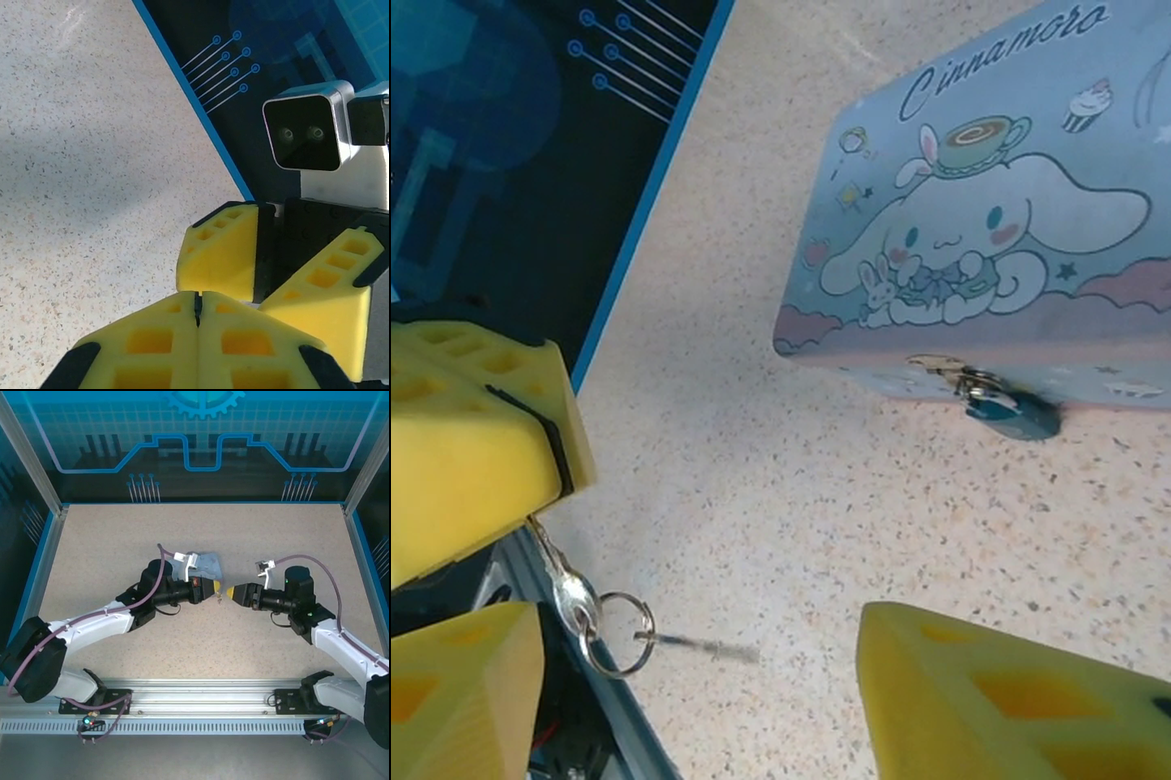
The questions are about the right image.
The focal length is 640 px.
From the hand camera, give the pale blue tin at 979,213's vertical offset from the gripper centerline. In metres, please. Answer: Up 0.033 m
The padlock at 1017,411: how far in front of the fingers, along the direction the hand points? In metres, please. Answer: Roughly 0.140 m
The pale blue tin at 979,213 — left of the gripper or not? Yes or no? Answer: No
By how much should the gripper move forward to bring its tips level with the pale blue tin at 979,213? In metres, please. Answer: Roughly 0.152 m
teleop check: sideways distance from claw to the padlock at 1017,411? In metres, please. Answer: Right 0.120 m
